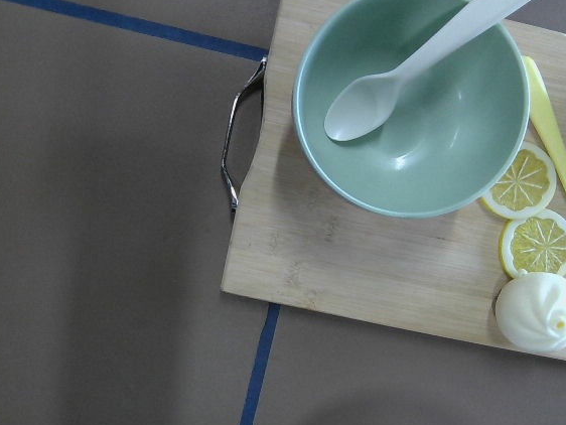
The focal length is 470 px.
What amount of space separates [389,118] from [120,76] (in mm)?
198

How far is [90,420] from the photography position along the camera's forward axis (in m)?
0.353

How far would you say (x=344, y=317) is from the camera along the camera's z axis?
35.9 centimetres

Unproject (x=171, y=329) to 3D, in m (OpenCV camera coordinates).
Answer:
(-0.085, 0.089, 0.353)

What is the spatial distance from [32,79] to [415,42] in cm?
27.3

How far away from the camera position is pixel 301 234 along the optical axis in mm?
343

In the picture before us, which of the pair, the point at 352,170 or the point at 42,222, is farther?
the point at 42,222

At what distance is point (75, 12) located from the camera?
33.8cm

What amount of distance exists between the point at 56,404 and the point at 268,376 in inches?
6.37

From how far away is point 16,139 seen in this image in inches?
13.40

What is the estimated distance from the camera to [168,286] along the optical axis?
1.152 ft

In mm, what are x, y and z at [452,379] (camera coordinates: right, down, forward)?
(133, 131, 366)

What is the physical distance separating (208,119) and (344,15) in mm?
127

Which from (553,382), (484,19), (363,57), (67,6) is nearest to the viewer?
(484,19)

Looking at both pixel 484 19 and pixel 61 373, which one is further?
pixel 61 373

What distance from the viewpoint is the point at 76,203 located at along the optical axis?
34.5 cm

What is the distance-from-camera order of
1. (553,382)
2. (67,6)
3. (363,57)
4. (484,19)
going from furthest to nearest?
1. (553,382)
2. (67,6)
3. (363,57)
4. (484,19)

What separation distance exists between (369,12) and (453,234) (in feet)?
0.566

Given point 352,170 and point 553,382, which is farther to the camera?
point 553,382

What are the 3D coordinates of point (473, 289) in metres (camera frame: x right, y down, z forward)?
(0.145, 0.058, 0.355)

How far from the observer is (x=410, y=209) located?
0.906ft

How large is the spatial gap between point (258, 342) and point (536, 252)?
222mm

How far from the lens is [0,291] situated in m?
0.345
